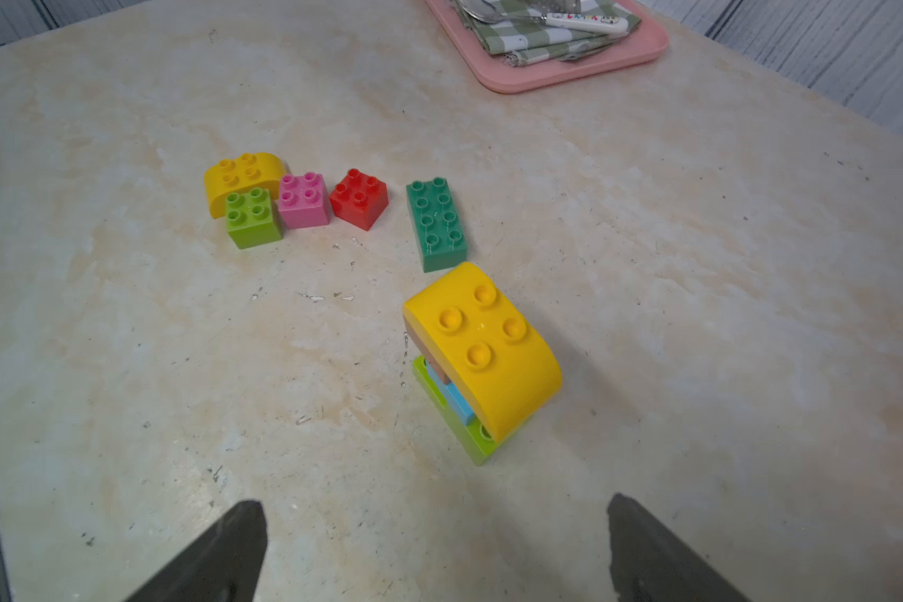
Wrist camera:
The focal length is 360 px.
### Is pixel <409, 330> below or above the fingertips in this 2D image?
above

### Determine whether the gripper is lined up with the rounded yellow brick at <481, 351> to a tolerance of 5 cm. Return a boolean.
true

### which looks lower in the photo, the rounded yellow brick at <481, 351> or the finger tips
the finger tips

